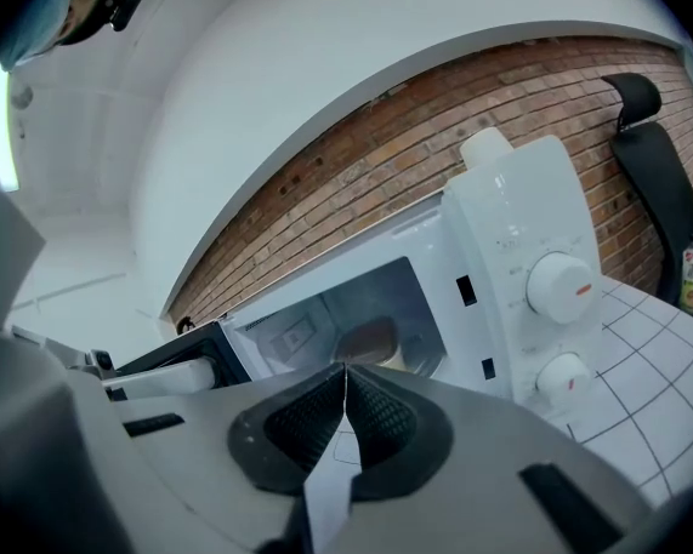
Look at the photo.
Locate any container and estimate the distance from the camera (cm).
(x=374, y=341), 29.1 cm
